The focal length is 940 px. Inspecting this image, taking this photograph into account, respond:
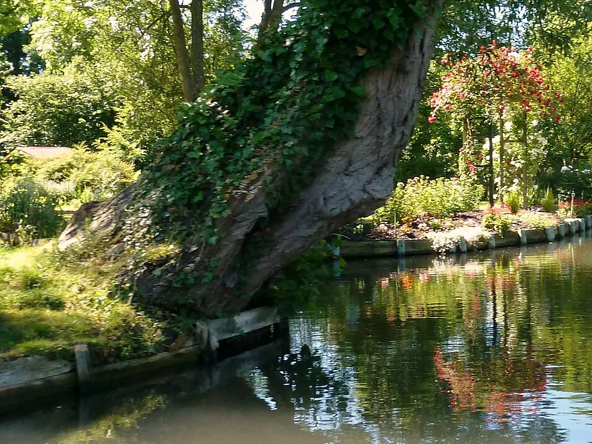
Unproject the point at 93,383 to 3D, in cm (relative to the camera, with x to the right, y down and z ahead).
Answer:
(-185, 149, 879)

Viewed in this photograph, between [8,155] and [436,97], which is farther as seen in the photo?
[436,97]

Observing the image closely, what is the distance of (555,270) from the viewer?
1774 centimetres

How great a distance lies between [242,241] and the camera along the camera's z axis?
32.5ft

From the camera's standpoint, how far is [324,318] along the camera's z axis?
13244 mm

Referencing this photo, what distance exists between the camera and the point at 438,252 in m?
21.3

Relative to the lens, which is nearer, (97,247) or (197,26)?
(97,247)

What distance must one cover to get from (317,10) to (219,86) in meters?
1.42

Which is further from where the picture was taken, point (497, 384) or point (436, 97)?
point (436, 97)

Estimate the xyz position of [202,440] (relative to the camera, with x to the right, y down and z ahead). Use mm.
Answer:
(-708, 1671, 7220)

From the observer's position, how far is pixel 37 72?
36374mm

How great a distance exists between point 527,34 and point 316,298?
5.99m

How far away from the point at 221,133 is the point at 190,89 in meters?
8.56

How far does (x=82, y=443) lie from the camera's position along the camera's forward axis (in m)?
7.30

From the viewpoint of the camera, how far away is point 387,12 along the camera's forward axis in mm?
9078

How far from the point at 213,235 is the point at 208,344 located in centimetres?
124

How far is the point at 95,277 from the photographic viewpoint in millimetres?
9934

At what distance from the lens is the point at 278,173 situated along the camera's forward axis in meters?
9.55

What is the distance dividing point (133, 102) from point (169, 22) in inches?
91.4

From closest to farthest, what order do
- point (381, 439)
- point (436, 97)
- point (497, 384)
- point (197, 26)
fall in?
1. point (381, 439)
2. point (497, 384)
3. point (197, 26)
4. point (436, 97)

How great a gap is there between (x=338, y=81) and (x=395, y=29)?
29.6 inches

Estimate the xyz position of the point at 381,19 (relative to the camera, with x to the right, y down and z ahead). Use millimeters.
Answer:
(834, -1960, 9105)

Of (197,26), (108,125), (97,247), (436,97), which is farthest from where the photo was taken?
(108,125)
